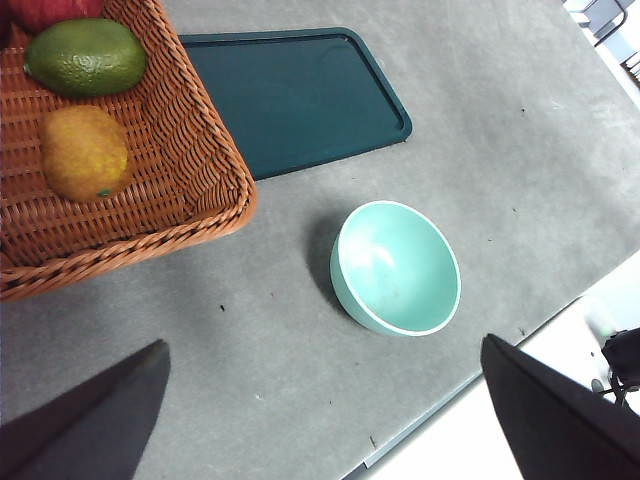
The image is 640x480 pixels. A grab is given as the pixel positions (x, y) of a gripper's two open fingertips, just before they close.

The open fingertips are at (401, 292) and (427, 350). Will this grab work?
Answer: Yes

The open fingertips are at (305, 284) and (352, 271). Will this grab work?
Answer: Yes

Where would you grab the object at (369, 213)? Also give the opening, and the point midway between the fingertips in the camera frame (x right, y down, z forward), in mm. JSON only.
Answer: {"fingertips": [[318, 224], [359, 246]], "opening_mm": 43, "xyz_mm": [11, -5, 401]}

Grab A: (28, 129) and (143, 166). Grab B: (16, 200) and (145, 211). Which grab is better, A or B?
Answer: A

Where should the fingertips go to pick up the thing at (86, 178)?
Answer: [[21, 157], [145, 170]]

